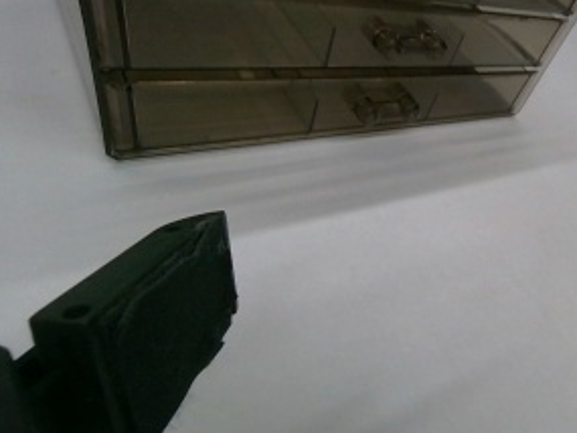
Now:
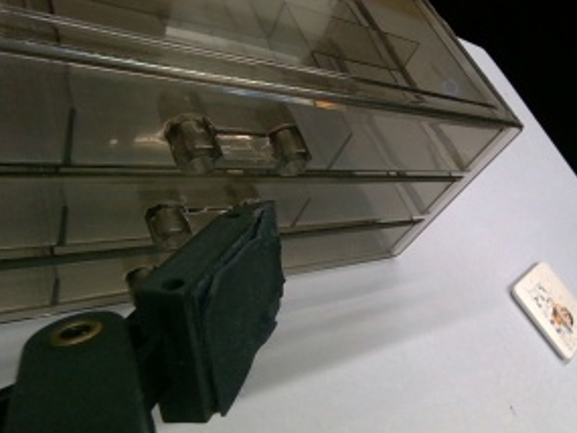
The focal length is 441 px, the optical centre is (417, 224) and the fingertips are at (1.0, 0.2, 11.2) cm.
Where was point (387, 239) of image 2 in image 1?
[509, 94]
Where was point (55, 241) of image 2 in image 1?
[321, 63]
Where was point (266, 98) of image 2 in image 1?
out of view
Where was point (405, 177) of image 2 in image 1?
[524, 17]
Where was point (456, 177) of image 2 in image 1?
[561, 19]
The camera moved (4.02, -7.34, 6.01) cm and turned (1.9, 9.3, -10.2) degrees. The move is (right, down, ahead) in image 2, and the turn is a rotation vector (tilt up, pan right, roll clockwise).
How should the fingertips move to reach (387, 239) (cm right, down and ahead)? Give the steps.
Same point in image 1: (509, 94)
Lens distortion: small
Without the rotation = (509, 94) rotated by (-1.9, -9.3, 10.2) degrees = (455, 124)
Shift in y = 124 − 239 = -115 px
Pixels from centre = 124 − 224 = -100 px
Depth = (focal length × move down − pixels from centre × move ahead) / shift = (441 × (-7.34) − (-100) × 6.01) / (-115) = (-3236.94 − (-601)) / (-115) = -2635.94 / (-115) = 22.9 cm
Right of the camera = (x − centre x) × depth / focal length = (387 − 417) × 22.9 / 441 = -1.6 cm
Down from the camera = (y − centre y) × depth / focal length = (239 − 224) × 22.9 / 441 = 0.8 cm
From the fingertips = (right, down, depth) − fingertips = (-1.6, 0.8, 22.9) − (1.0, 0.2, 11.2) = (-2.6, 0.6, 11.7) cm
Would closing now pinch that exact spot? no
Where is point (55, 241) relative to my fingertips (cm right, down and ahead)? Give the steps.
Same point in image 1: (321, 63)
Lens distortion: small
Without the rotation = (321, 63) rotated by (-1.9, -9.3, 10.2) degrees = (275, 51)
Shift in x = 275 − 55 = 220 px
Pixels from centre = 275 − 417 = -142 px
Depth = (focal length × move right − pixels from centre × move ahead) / shift = (441 × 4.02 − (-142) × 6.01) / 220 = (1772.82 − (-853.42)) / 220 = 2626.24 / 220 = 11.9 cm
Right of the camera = (x − centre x) × depth / focal length = (55 − 417) × 11.9 / 441 = -9.8 cm
Down from the camera = (y − centre y) × depth / focal length = (241 − 224) × 11.9 / 441 = 0.5 cm
From the fingertips = (right, down, depth) − fingertips = (-9.8, 0.5, 11.9) − (1.0, 0.2, 11.2) = (-10.8, 0.3, 0.7) cm
Would closing now pinch that exact spot? no
